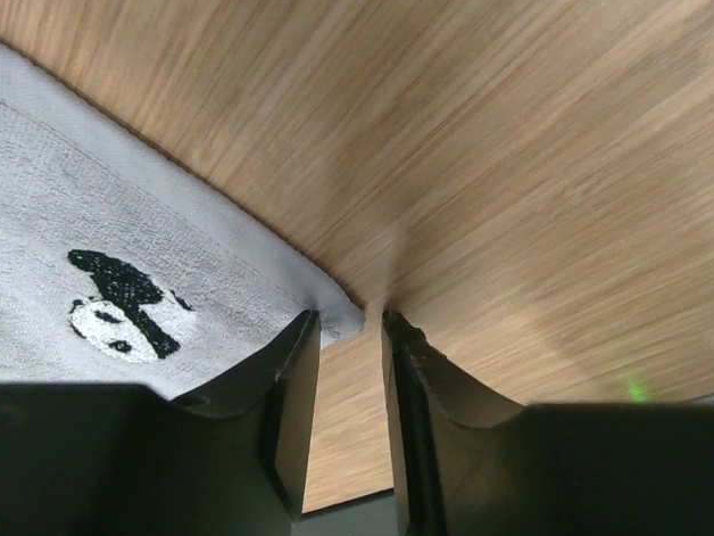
(1) the depth at the point at x=249, y=207? Tell me briefly.
Solution: The camera sees the point at x=249, y=207 at a depth of 12.8 cm.
(2) the depth at the point at x=2, y=214? Tell me briefly.
Solution: The camera sees the point at x=2, y=214 at a depth of 14.5 cm.
(3) the depth at the point at x=647, y=364? Tell me briefly.
Solution: The camera sees the point at x=647, y=364 at a depth of 14.4 cm.
(4) the depth at the point at x=64, y=229? Tell me briefly.
Solution: The camera sees the point at x=64, y=229 at a depth of 14.4 cm.
(5) the depth at the point at x=516, y=384? Tell me briefly.
Solution: The camera sees the point at x=516, y=384 at a depth of 16.2 cm.
(6) the depth at the point at x=633, y=262? Tell me briefly.
Solution: The camera sees the point at x=633, y=262 at a depth of 11.9 cm.
